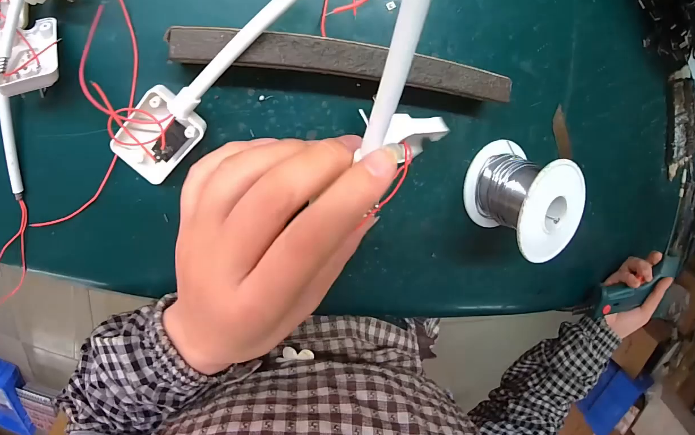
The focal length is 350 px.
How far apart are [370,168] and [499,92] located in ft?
0.40

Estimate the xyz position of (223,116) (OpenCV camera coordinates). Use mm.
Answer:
(-68, -56, 179)

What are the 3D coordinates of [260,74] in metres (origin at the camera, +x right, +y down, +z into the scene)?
(-0.046, -0.078, 0.176)

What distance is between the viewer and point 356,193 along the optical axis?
121 mm

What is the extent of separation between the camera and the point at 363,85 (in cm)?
19.4

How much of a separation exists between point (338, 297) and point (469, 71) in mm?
173

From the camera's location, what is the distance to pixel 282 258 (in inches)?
4.70

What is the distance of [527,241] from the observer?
19.2cm

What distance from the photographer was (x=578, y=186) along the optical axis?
0.19 meters

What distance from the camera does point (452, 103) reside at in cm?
21.4

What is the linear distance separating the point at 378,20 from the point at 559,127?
18.4 cm

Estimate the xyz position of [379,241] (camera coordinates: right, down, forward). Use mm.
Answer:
(22, 16, 235)

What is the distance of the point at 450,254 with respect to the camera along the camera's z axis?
10.18 inches

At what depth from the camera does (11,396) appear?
833 millimetres

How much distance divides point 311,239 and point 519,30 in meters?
0.22

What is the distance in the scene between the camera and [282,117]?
18.9 centimetres
